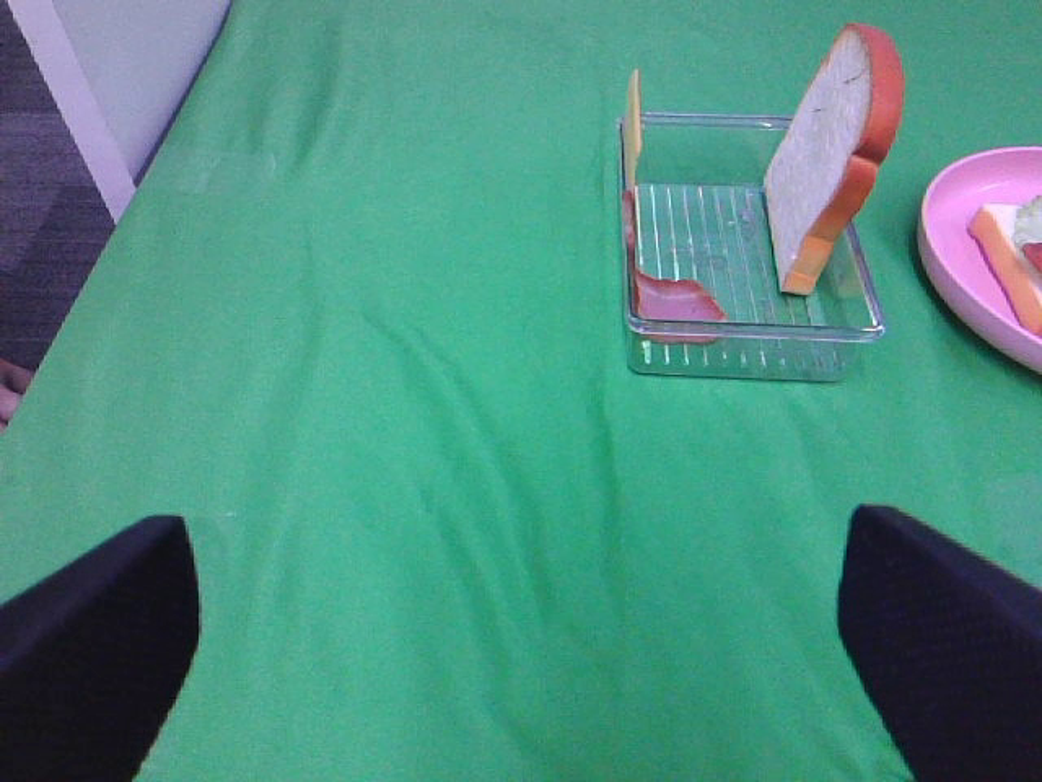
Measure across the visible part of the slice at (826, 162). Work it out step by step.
True size ≈ 13.8 cm
Edges: (777, 263), (889, 37)
Size in pixels = √((889 - 777)² + (263 - 37)²) = 252 px
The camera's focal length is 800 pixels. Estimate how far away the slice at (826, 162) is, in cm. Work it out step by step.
Depth = focal length · true size / size in pixels = 800 · 13.8 / 252 = 43.8 cm
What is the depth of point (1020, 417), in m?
0.44
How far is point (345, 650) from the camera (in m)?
0.36
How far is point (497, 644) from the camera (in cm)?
35.9
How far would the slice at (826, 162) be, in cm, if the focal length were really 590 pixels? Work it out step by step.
Depth = focal length · true size / size in pixels = 590 · 13.8 / 252 = 32.3 cm
